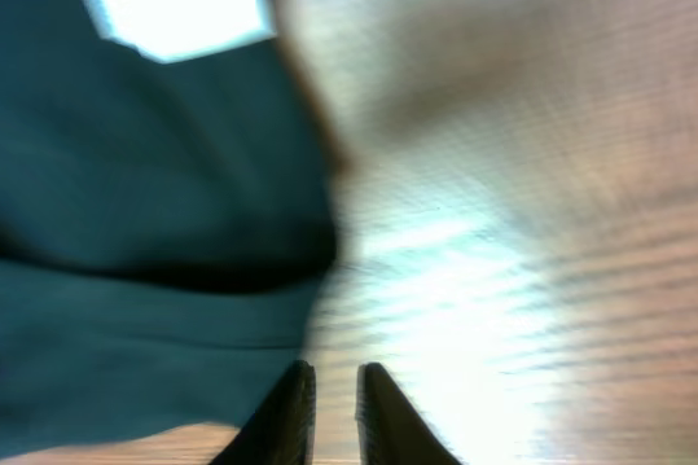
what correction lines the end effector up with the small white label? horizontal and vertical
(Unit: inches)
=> left by 1.8, up by 2.9
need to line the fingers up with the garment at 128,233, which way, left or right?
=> left
